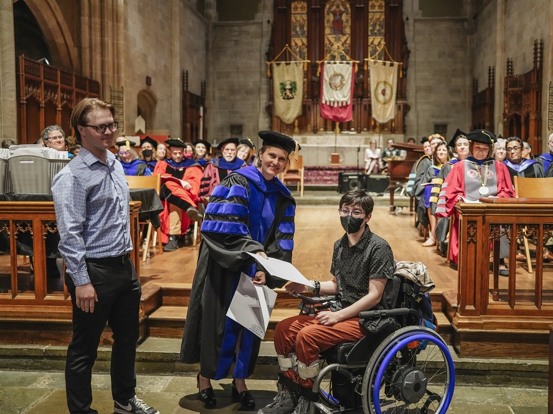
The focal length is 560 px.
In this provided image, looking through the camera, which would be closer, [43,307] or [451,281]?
[43,307]

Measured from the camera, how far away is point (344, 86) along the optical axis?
16858 mm

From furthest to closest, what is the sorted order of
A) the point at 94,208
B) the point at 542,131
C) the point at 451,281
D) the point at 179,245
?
the point at 542,131 > the point at 179,245 > the point at 451,281 > the point at 94,208

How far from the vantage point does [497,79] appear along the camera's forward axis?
1528cm

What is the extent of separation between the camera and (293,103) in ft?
57.2

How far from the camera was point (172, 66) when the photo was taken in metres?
16.0

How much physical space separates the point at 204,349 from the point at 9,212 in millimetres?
1840

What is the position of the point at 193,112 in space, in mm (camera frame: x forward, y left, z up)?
(17530, 2626, 2979)

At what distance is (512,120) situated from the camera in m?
13.6

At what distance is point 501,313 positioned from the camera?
12.2 ft

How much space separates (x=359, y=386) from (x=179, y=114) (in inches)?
564

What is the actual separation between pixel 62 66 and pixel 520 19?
10842 mm

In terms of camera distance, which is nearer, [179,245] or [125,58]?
[179,245]

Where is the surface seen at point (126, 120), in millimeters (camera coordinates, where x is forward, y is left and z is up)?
(12532, 3384, 1949)

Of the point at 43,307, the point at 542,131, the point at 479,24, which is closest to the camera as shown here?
the point at 43,307

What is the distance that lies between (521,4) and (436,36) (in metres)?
4.91

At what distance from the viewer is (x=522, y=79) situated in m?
12.6

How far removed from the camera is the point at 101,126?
2.51 m

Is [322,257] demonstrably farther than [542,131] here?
No

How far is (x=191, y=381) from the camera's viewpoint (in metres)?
3.65

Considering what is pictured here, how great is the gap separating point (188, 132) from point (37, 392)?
541 inches

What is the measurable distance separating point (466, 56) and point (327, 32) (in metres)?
4.68

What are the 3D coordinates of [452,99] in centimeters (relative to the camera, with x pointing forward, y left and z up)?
(1856, -586, 360)
